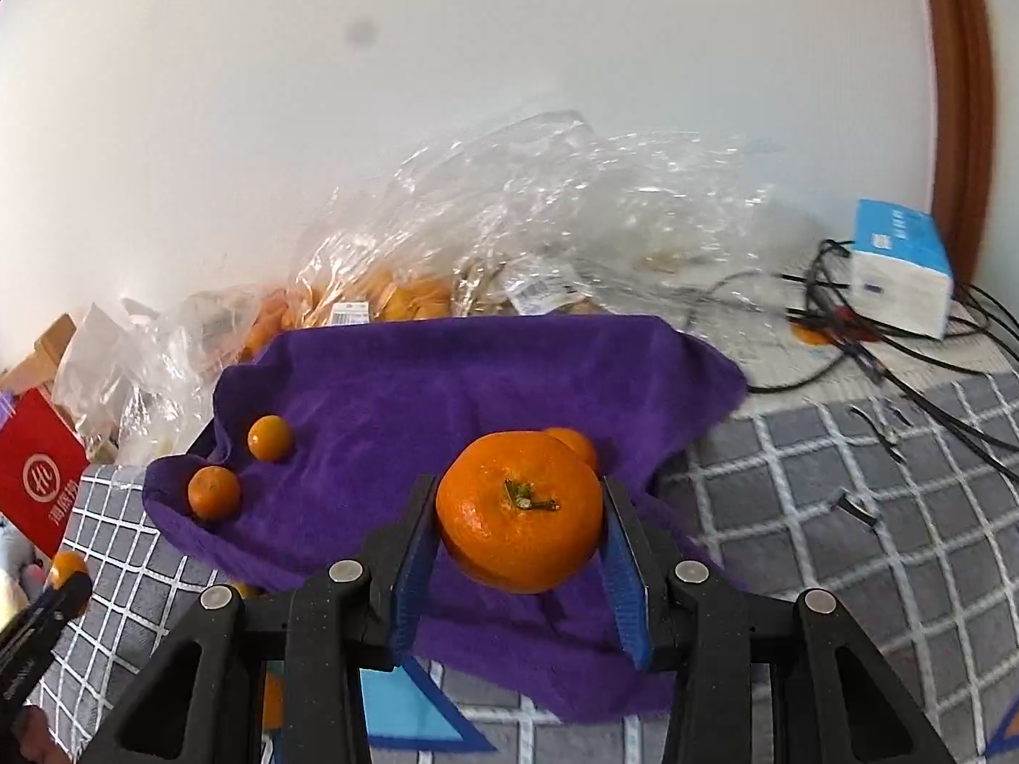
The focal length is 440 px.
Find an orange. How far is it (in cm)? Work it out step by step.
Pixel: (519, 500)
Opposite edges: (436, 512), (602, 512)
Span in the image = 602 - 436 = 166 px
Physical span: about 3.8 cm
Depth = focal length * physical span / span in the image = 440 * 3.8 / 166 = 10.1 cm
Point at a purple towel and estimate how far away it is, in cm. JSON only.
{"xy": [379, 405], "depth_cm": 31.0}
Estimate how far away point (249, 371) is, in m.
0.328
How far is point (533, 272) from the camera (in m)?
0.326
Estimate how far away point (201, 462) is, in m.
0.266
